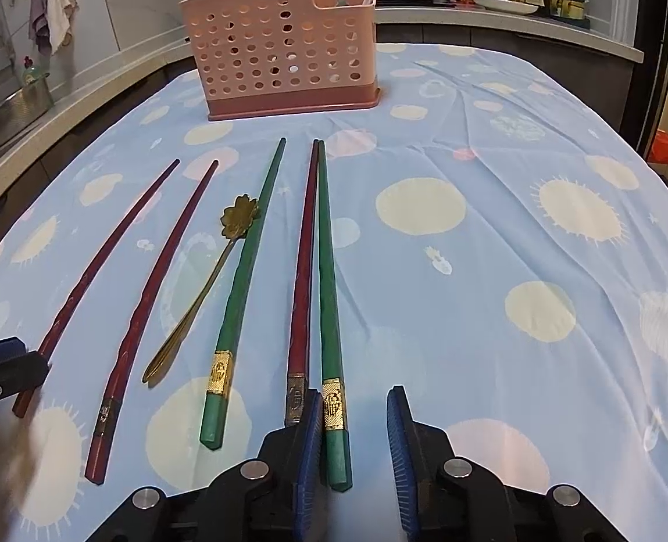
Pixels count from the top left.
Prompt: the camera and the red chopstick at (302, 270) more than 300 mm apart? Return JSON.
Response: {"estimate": false}

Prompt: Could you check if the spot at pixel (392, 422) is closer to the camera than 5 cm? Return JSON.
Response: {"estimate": false}

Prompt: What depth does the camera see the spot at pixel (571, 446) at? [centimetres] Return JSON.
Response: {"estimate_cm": 9.7}

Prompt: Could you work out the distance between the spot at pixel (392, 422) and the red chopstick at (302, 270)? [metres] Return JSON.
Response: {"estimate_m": 0.094}

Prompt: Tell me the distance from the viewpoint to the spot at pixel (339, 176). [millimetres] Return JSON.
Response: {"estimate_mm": 232}

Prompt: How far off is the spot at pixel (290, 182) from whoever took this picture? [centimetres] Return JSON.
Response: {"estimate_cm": 23.4}

